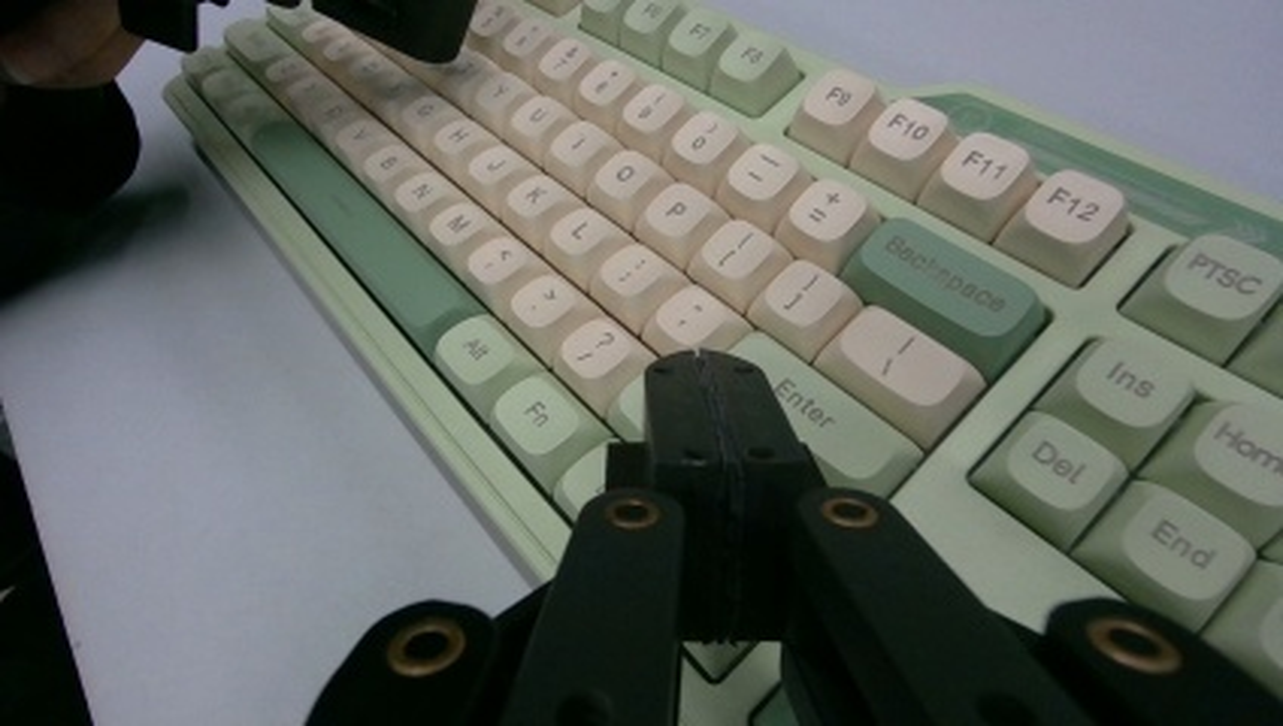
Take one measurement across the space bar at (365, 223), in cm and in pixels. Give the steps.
Physical size ≈ 1.6 cm
Opposite edges: (336, 249), (382, 209)
Size in pixels = sqrt((382 - 336)^2 + (249 - 209)^2) = 61 px
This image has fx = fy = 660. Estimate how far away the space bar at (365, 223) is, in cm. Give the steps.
Depth = focal length * physical size / size in pixels = 660 * 1.6 / 61 = 17.3 cm
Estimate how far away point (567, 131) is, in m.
0.176
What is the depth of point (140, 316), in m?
0.216
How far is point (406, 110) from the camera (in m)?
0.197
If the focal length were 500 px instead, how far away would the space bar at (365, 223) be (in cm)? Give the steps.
Depth = focal length * physical size / size in pixels = 500 * 1.6 / 61 = 13.1 cm
